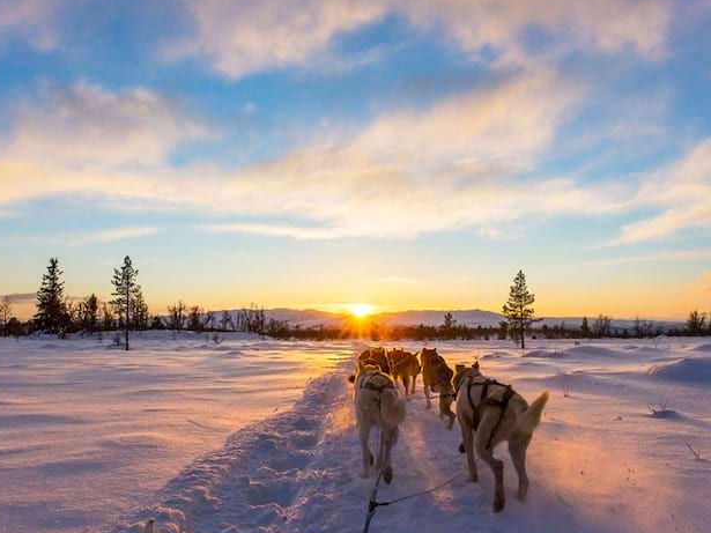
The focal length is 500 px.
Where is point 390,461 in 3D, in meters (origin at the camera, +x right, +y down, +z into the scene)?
(0.39, 2.18, 5.56)

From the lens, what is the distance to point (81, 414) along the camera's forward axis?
9.01 metres

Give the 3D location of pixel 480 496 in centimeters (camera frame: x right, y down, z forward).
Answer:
(126, 233, 504)

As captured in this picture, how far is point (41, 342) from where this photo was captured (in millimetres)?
43370

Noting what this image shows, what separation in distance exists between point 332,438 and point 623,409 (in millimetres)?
5717

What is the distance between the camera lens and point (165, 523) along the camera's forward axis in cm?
437

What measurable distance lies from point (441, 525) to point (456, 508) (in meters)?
0.41

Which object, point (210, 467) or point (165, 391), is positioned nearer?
point (210, 467)

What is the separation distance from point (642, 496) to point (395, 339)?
66107 mm

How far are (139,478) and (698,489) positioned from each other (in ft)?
19.3

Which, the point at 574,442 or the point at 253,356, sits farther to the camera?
the point at 253,356

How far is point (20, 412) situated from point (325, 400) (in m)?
5.89

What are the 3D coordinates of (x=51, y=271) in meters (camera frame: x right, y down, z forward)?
(-35.50, 0.58, 58.63)

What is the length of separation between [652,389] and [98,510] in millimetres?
11939

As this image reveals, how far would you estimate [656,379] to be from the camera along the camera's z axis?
13.2m

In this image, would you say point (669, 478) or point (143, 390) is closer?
point (669, 478)

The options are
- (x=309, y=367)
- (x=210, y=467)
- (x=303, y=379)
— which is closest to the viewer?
(x=210, y=467)

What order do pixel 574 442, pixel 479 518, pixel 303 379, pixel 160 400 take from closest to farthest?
1. pixel 479 518
2. pixel 574 442
3. pixel 160 400
4. pixel 303 379

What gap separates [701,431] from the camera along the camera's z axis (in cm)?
731

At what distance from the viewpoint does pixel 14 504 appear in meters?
4.72

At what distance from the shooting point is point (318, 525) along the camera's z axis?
14.5 feet

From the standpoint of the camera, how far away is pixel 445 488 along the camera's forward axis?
531cm

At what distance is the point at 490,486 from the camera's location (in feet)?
17.5
